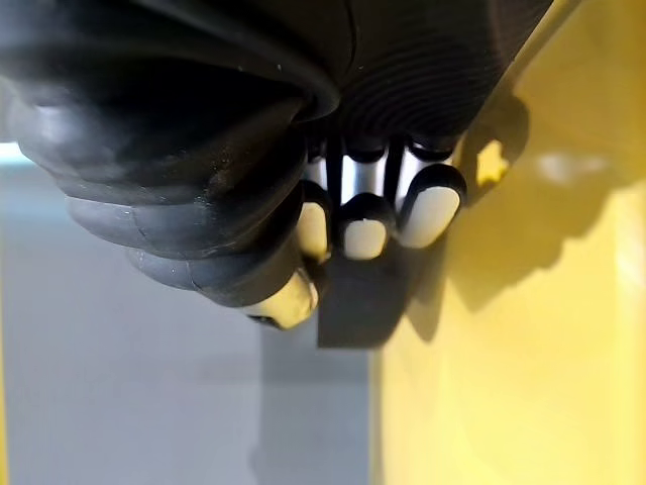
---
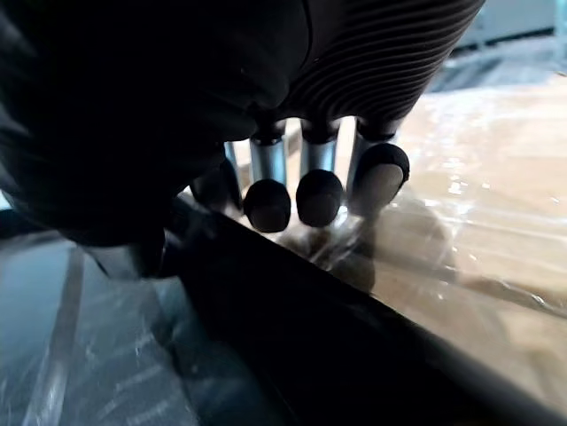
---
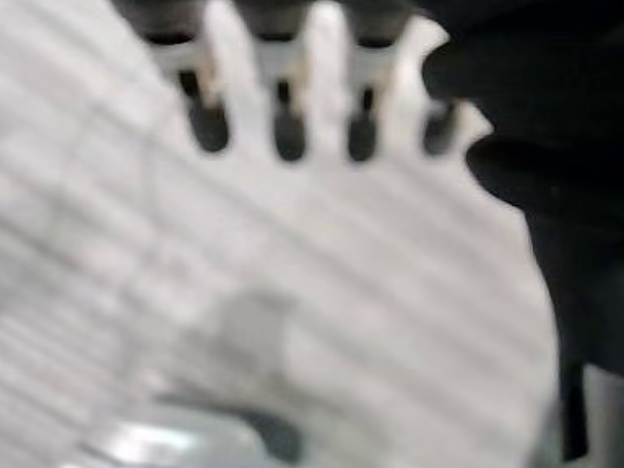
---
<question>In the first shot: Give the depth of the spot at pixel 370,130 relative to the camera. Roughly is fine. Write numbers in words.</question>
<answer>four inches</answer>
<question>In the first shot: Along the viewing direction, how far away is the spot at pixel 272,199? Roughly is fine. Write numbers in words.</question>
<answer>three inches</answer>
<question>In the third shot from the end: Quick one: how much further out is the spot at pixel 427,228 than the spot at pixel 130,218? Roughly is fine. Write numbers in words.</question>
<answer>two inches</answer>
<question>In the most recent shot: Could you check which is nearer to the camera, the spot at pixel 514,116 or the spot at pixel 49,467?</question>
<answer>the spot at pixel 514,116</answer>
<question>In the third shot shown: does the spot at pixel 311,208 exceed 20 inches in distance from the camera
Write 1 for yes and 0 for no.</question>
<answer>1</answer>
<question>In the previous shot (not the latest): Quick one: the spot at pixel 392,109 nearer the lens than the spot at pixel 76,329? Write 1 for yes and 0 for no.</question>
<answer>1</answer>
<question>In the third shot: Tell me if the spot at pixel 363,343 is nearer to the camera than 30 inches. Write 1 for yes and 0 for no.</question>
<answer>1</answer>
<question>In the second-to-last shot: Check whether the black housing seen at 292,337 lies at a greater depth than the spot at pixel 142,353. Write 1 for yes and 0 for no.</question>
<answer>0</answer>
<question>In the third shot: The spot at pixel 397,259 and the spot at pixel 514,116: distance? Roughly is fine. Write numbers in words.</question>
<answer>twenty-three inches</answer>
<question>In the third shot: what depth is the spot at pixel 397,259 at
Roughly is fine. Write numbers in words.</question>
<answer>twenty-six inches</answer>
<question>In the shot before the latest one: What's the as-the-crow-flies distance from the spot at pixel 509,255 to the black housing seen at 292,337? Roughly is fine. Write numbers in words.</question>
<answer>three inches</answer>
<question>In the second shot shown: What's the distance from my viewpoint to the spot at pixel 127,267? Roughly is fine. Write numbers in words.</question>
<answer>three inches</answer>
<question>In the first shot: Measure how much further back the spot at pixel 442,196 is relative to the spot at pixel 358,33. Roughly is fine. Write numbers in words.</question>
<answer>two inches</answer>
